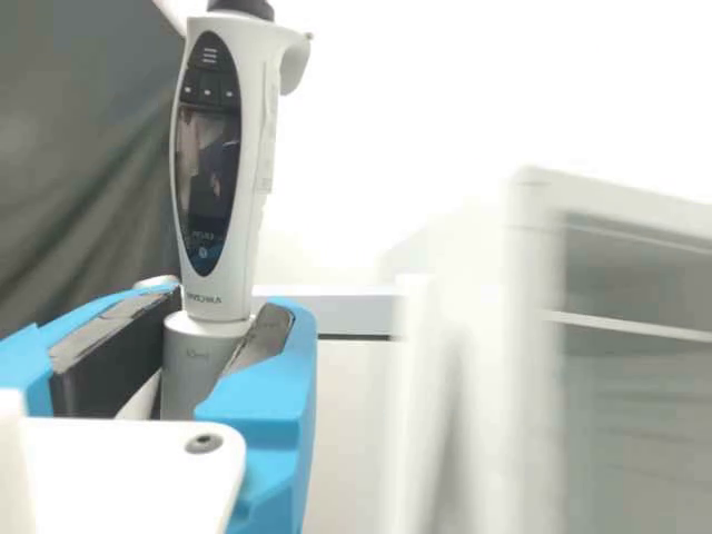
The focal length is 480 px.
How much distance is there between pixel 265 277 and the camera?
1310 millimetres

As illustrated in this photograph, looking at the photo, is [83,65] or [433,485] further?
[83,65]

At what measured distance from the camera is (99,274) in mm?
1185

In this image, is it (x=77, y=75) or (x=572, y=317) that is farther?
(x=77, y=75)

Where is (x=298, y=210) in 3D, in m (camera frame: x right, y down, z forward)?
(-0.170, -0.154, 1.325)

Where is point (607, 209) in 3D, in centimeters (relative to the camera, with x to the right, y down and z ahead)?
(21.4, -4.9, 42.3)

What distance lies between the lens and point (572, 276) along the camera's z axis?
57.5 cm

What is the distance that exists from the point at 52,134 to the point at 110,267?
0.330 meters

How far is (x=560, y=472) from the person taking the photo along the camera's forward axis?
2.117ft

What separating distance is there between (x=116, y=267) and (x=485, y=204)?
107.9 cm

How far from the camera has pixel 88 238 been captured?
45.71 inches

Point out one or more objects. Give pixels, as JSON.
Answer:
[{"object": "pipette", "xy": [254, 156]}]

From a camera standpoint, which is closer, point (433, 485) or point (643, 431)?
point (433, 485)

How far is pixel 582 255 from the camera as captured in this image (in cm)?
51.8

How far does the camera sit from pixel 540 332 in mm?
378

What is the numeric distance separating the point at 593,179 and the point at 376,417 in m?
0.393

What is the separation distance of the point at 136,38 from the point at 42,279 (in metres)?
0.630

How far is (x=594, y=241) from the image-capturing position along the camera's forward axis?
1.569ft
